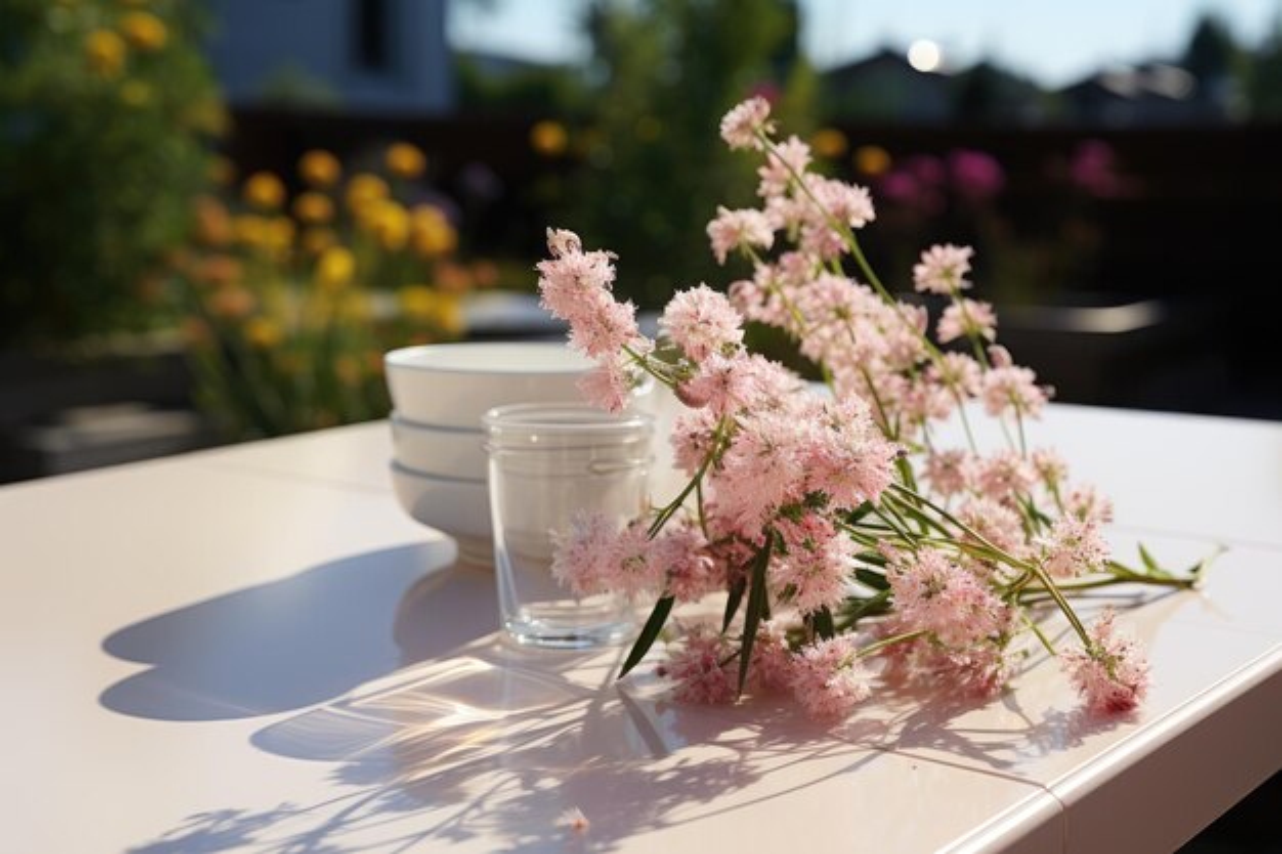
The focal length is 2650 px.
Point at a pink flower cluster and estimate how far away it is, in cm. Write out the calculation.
Pixel: (834, 461)
Endpoints: (570, 234), (1092, 707)
Apparent size = √((1092 - 570)² + (707 - 234)²) = 704 px
Real size ≈ 27.6 cm
Depth = focal length · real size / apparent size = 2650 · 27.6 / 704 = 103.9 cm
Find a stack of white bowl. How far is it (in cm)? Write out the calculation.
Pixel: (455, 424)
Endpoints: (416, 519), (506, 343)
Apparent size = √((506 - 416)² + (519 - 343)²) = 198 px
Real size ≈ 9.4 cm
Depth = focal length · real size / apparent size = 2650 · 9.4 / 198 = 125.8 cm
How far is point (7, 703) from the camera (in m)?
1.039
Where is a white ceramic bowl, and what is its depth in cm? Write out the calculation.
Pixel: (480, 379)
Endpoints: (388, 388), (590, 367)
Apparent size = √((590 - 388)² + (388 - 367)²) = 203 px
Real size ≈ 9.7 cm
Depth = focal length · real size / apparent size = 2650 · 9.7 / 203 = 126.6 cm
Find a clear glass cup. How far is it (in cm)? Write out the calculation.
Pixel: (545, 506)
Endpoints: (549, 646), (570, 404)
Apparent size = √((570 - 549)² + (646 - 404)²) = 243 px
Real size ≈ 10.3 cm
Depth = focal length · real size / apparent size = 2650 · 10.3 / 243 = 112.3 cm
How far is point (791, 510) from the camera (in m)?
1.008
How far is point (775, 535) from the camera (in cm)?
102.1
